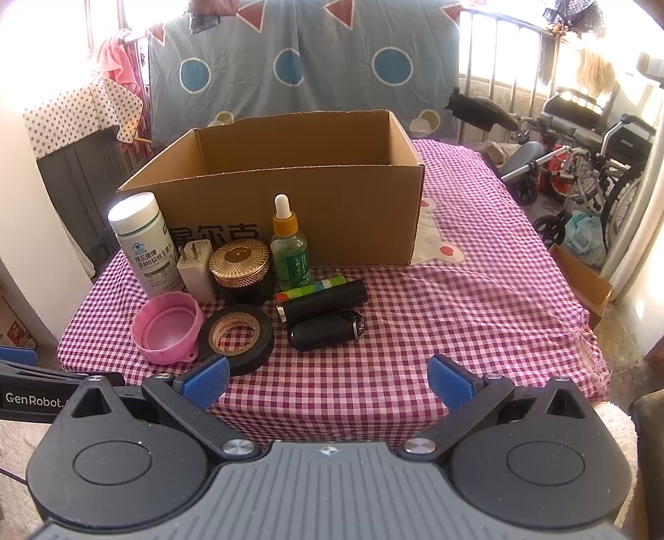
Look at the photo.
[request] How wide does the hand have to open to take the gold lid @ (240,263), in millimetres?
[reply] 53 millimetres
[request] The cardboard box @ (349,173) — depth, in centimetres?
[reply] 23.7 centimetres
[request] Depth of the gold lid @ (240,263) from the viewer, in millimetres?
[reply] 254 millimetres
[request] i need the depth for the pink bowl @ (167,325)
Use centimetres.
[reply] 25.6 centimetres
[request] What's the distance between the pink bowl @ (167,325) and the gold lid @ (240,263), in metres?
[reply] 0.093 metres
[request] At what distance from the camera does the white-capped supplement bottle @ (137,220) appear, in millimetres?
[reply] 224 millimetres
